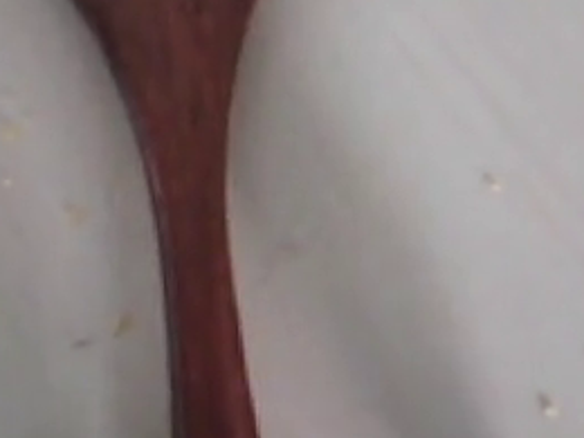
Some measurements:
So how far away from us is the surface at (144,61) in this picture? From the lens, the surface at (144,61) is about 0.142 m away.
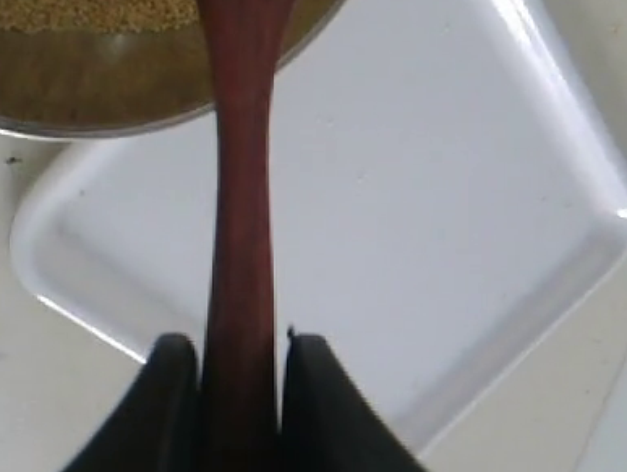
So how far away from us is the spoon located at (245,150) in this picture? From the lens, the spoon located at (245,150) is about 0.110 m away.
